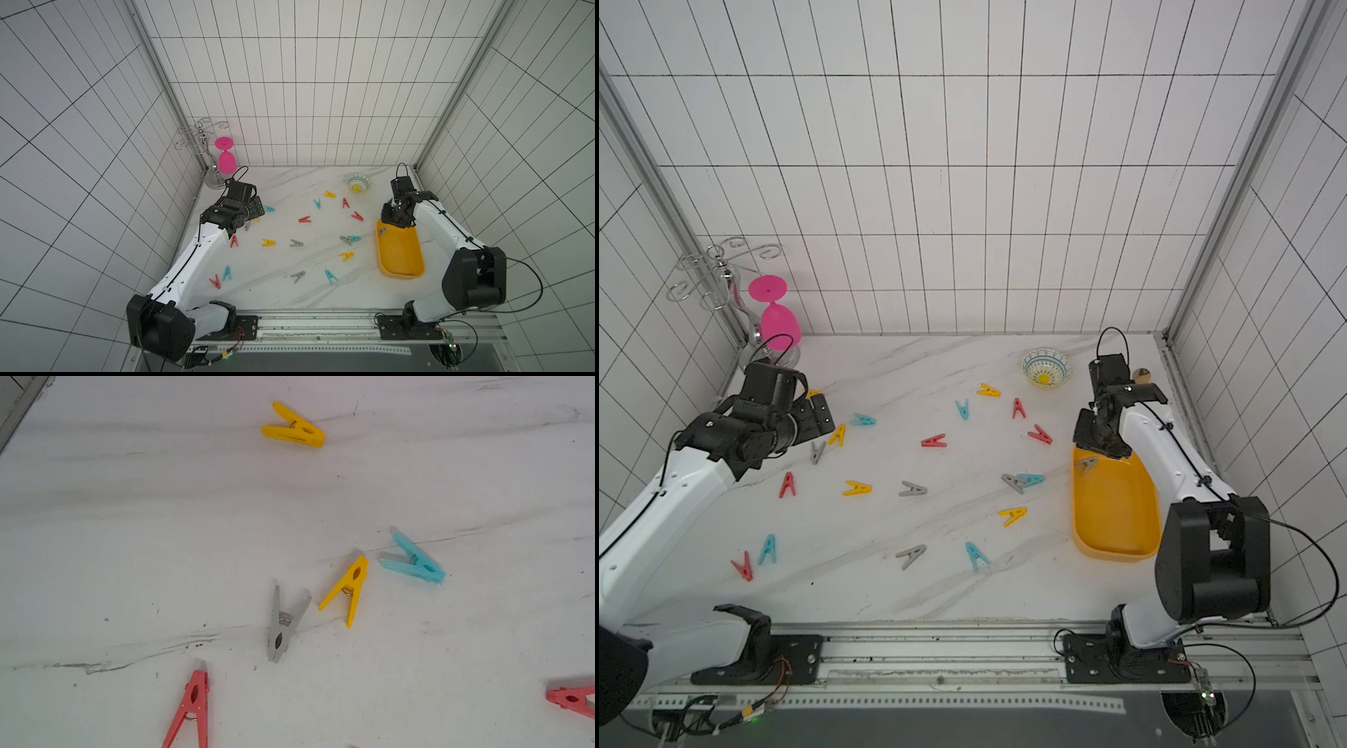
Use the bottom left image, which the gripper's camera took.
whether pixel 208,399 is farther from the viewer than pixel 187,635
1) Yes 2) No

1

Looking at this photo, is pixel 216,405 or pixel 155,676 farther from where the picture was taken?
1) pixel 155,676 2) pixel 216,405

2

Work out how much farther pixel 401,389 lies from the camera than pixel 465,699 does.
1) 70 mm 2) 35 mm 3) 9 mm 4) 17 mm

1

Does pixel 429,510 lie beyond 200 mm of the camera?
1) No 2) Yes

2

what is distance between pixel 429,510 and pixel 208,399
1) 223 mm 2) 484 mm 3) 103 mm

1

